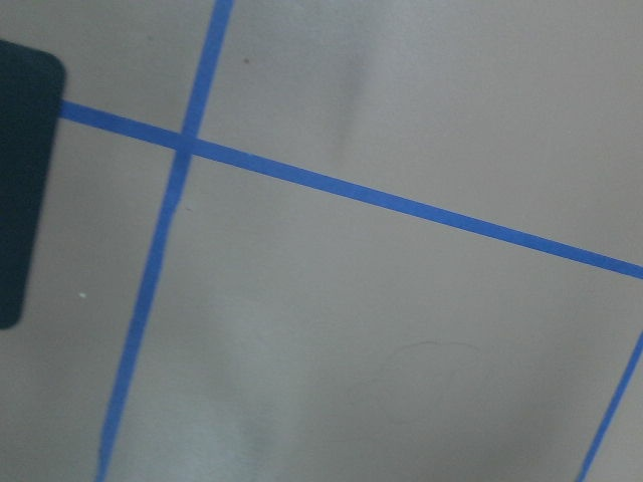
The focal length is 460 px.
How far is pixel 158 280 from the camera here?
0.294 m

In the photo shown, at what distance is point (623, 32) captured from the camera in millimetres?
326

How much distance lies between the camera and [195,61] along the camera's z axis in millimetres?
270

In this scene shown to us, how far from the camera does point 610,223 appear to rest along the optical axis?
1.188 feet

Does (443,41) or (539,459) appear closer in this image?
(443,41)

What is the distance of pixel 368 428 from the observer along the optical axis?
0.356m

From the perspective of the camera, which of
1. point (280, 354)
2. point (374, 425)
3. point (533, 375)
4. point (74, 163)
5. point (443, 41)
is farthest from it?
point (533, 375)

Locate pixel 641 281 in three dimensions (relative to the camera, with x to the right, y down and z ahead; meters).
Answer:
(0.265, 0.035, 0.383)

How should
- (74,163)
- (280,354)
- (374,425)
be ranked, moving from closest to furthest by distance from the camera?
(74,163) < (280,354) < (374,425)

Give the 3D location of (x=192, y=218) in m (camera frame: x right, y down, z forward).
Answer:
(-0.081, -0.013, 0.289)

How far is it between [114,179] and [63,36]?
0.264ft

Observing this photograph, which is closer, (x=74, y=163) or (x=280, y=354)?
(x=74, y=163)

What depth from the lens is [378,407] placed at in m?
0.353

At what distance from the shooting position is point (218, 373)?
0.317m

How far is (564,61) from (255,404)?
32.3 cm

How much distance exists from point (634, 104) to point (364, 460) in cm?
33.8

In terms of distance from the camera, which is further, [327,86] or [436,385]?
[436,385]

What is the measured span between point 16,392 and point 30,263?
8.5 cm

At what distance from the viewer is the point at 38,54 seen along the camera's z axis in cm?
25.1

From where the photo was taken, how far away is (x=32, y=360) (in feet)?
0.945

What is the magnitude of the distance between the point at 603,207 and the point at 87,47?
0.370 meters

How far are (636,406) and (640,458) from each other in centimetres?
6.1

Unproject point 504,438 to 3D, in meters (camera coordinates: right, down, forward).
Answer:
(0.154, 0.168, 0.389)
